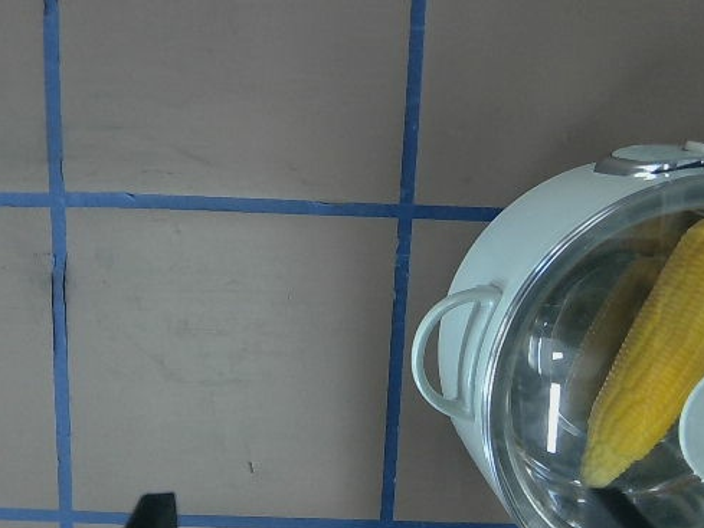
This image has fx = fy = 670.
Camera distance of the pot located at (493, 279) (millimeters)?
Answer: It's roughly 369 millimeters from the lens.
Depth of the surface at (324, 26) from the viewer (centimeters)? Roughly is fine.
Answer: Estimated at 44 centimeters.
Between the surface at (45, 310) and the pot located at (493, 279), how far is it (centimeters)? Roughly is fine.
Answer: approx 31 centimeters
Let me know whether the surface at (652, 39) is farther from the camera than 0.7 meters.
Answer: No.
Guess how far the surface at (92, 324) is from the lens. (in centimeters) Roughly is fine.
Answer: That's 46 centimeters.
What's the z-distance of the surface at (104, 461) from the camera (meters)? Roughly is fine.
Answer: Close to 0.48 meters.
